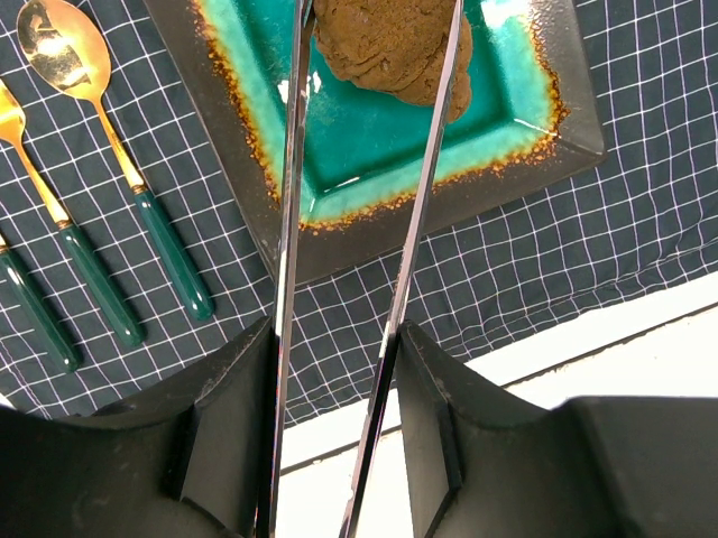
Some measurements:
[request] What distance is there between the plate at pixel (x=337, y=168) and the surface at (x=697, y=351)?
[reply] ~0.301 meters
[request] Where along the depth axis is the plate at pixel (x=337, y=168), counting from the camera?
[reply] ~0.252 meters
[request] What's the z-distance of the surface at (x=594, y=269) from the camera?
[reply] ~0.295 meters
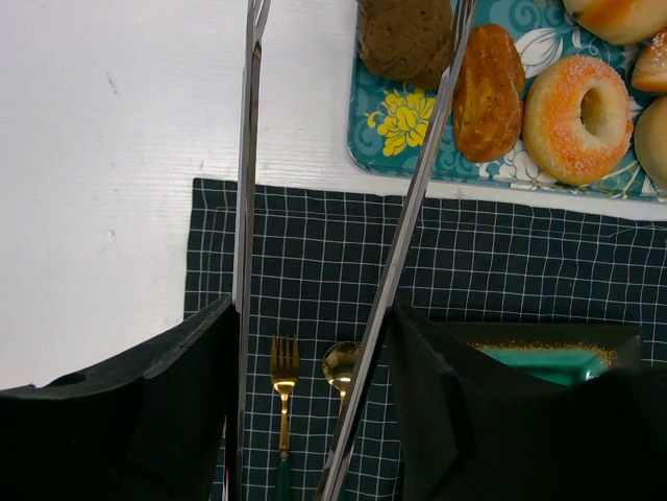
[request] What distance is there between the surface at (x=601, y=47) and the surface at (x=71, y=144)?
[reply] ~0.435 meters
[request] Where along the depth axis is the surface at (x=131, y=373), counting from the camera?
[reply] ~0.079 meters
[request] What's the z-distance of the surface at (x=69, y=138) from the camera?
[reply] ~0.313 meters
